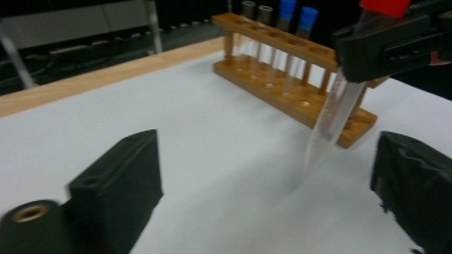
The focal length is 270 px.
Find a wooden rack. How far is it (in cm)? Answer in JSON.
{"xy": [299, 102], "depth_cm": 34.5}
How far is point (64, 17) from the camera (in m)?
1.392
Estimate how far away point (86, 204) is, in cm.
6.2
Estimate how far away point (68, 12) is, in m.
1.391
